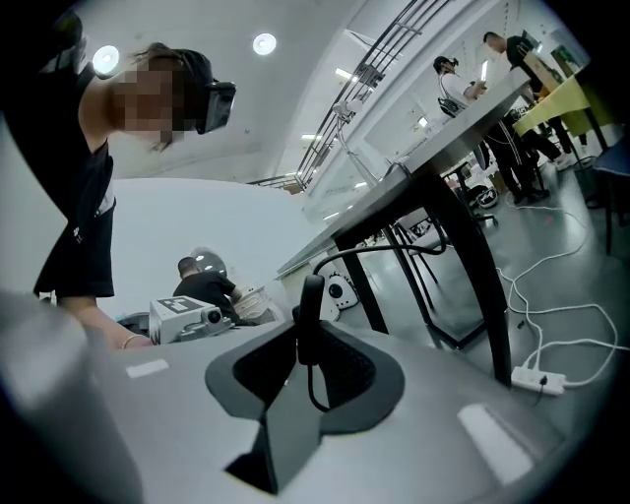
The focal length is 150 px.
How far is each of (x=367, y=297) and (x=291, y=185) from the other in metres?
5.357

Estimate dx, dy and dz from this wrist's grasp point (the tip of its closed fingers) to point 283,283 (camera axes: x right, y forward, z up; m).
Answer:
(-0.296, 1.447, -0.313)

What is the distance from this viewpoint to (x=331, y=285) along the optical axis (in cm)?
179.8

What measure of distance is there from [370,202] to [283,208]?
2393 millimetres

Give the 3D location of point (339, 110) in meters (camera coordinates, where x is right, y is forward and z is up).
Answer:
(0.105, 0.444, 0.526)

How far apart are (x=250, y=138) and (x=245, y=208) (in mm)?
4387

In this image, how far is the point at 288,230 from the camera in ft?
7.646

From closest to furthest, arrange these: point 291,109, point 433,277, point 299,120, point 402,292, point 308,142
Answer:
point 433,277 < point 402,292 < point 291,109 < point 299,120 < point 308,142

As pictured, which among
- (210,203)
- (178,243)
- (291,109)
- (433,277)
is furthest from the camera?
(291,109)

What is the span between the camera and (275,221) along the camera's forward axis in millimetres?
2272

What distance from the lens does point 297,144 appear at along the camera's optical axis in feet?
18.713

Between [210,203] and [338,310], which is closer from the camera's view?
[338,310]

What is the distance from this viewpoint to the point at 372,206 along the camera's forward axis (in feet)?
0.662

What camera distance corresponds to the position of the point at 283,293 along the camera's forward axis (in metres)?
1.959

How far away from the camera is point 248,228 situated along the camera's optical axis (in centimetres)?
203.9

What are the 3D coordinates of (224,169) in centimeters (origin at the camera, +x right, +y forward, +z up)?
(-360.8, 531.1, 329.7)

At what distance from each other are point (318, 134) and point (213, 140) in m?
3.563

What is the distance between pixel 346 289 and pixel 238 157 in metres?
6.321

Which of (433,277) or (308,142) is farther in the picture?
(308,142)

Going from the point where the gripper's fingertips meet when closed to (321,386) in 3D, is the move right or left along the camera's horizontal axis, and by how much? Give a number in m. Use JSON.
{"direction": "right", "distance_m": 0.078}

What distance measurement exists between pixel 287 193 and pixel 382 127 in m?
2.563

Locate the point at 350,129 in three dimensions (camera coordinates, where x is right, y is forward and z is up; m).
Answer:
(0.851, 2.668, 2.575)

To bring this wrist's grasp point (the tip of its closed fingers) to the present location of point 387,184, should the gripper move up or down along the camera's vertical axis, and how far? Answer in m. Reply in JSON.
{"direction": "up", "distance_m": 0.130}

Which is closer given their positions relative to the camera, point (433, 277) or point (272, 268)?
point (433, 277)

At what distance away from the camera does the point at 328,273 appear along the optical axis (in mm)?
1976

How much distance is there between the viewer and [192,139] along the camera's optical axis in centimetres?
337.8

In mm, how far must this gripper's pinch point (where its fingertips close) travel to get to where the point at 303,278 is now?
1431
